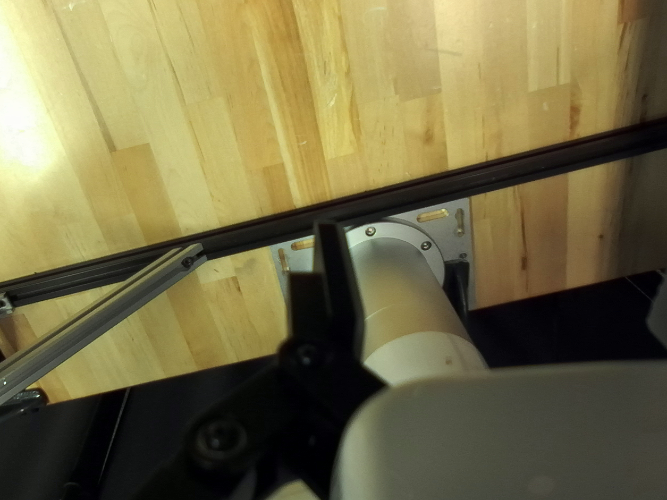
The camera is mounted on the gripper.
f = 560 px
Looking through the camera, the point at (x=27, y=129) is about 0.439 m away.
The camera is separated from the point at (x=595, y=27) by 0.473 m.
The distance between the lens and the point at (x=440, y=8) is 0.446 m.
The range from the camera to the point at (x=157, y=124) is 0.454 m.
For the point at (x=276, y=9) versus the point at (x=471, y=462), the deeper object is the point at (x=276, y=9).
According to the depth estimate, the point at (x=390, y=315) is 0.414 m from the camera.
